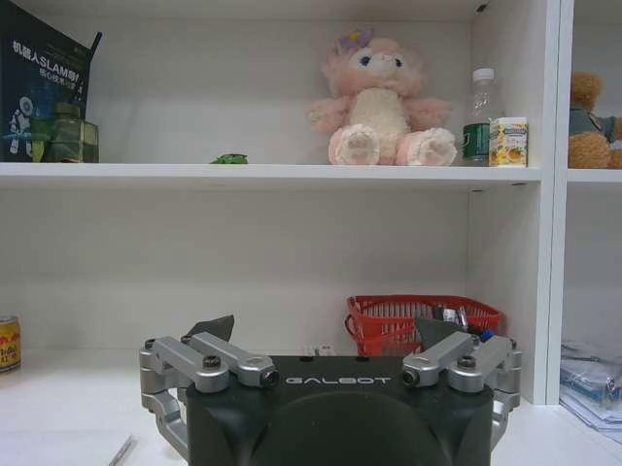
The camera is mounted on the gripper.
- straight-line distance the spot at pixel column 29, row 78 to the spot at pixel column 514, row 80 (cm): 79.5
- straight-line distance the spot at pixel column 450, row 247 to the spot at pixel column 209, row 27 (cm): 65.8
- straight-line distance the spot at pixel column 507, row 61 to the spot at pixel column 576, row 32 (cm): 27.5
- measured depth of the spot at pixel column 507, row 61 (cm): 63.1
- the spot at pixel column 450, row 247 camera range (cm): 78.2
